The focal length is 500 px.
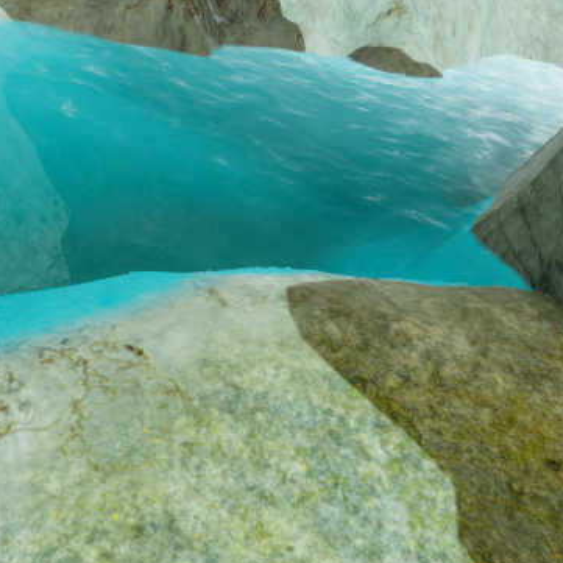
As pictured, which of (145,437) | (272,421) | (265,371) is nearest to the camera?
(145,437)

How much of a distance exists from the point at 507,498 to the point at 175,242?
12915mm

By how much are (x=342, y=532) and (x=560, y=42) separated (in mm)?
39448

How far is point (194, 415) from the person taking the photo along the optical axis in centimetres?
513

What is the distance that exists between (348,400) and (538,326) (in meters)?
4.10

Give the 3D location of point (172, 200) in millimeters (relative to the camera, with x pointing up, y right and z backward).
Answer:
(2767, -3779, -16779)

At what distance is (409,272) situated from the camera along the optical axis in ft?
44.1

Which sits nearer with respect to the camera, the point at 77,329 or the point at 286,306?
the point at 77,329

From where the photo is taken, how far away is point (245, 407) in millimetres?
5392

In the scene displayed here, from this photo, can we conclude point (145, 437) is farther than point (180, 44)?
No

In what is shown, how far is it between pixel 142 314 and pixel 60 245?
9017mm

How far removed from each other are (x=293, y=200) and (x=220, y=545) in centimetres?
1513

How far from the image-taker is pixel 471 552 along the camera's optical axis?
190 inches

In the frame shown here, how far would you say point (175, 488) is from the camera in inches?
175

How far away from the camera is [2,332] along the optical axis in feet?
18.9

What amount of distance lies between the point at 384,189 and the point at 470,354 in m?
13.0

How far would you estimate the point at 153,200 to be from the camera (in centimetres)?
1636

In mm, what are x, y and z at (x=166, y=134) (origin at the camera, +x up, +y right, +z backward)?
(4894, -3907, -16418)

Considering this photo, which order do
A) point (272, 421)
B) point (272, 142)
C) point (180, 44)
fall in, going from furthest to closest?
point (272, 142)
point (180, 44)
point (272, 421)

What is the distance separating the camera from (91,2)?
14997 mm

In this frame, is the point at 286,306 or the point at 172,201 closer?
the point at 286,306

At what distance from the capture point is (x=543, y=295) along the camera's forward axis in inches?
367

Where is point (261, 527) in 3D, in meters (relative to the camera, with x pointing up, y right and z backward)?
(-2.18, -0.20, -4.41)
